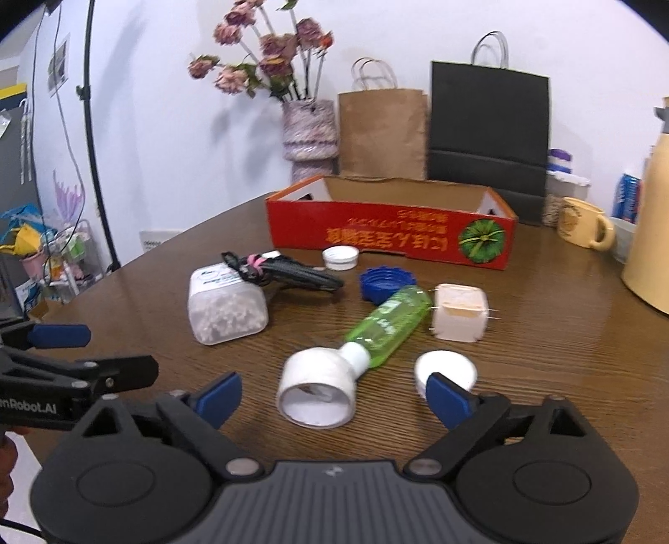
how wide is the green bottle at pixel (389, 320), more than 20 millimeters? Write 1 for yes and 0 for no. 1
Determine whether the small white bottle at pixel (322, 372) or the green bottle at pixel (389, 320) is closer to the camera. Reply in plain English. The small white bottle is closer.
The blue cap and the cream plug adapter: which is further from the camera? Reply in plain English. The farther one is the blue cap.
